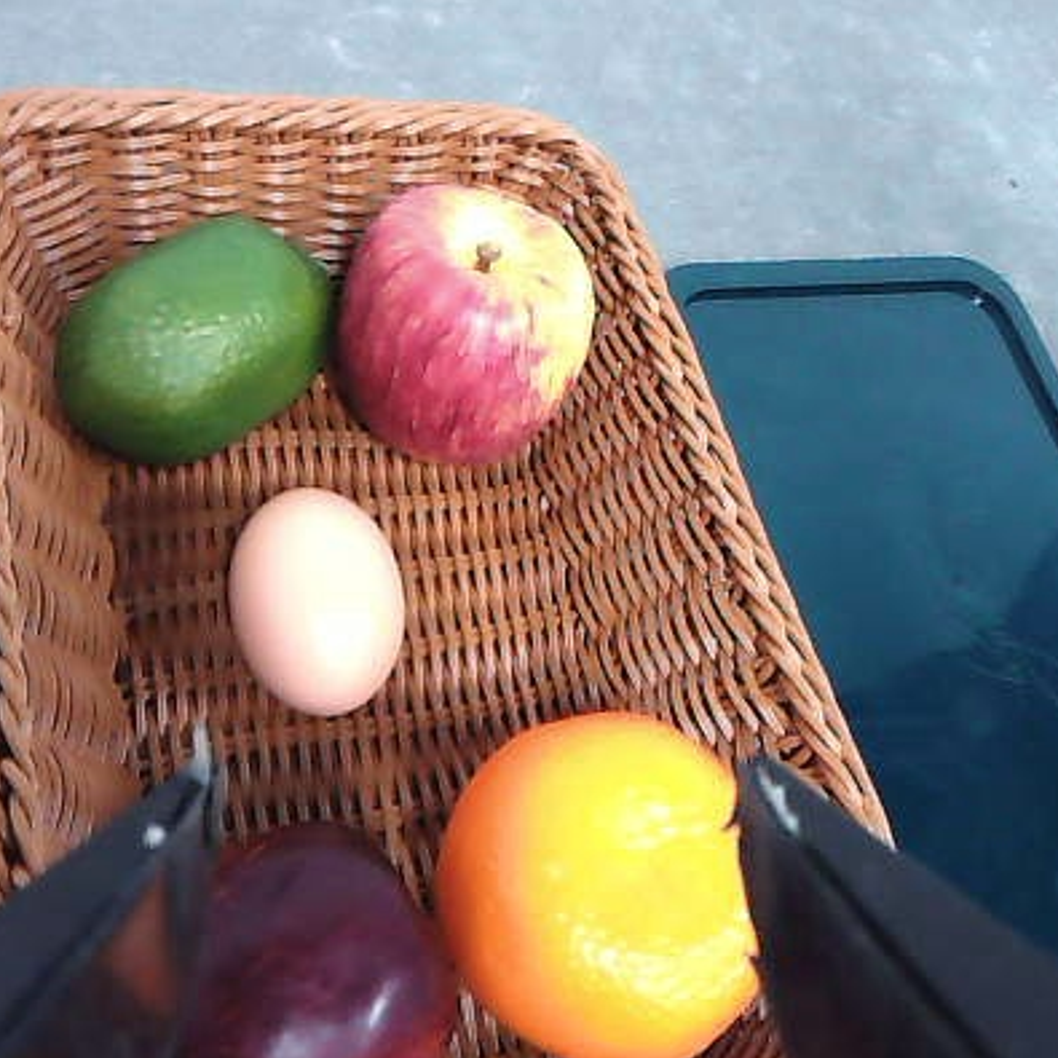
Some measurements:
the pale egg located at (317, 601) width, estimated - 4.3 cm
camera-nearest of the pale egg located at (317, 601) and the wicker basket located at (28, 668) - the wicker basket
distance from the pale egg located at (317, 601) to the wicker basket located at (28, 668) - 6.9 cm
